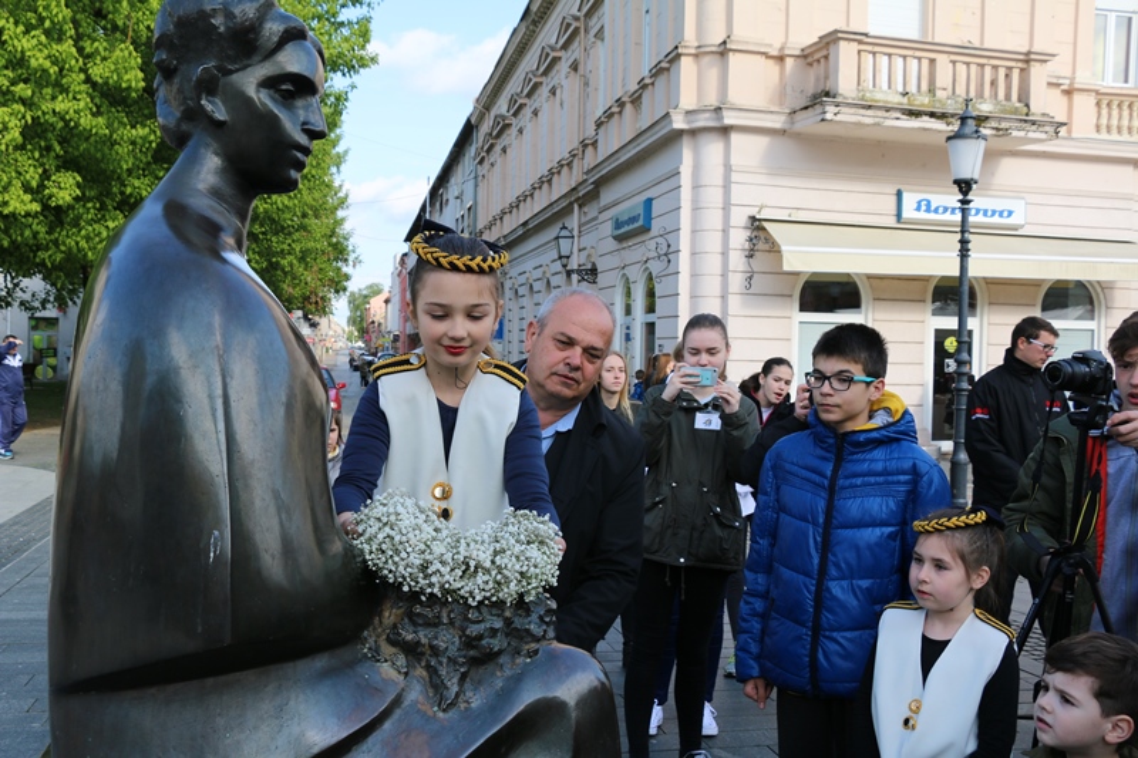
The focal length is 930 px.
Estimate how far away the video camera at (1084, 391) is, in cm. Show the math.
Endpoints: (1087, 349), (1087, 431)
Physical span ≈ 29.8 cm
Apparent span = 431 - 349 = 82 px
Distance from the camera = focal length × physical span / apparent span = 930 × 29.8 / 82 = 338.0 cm
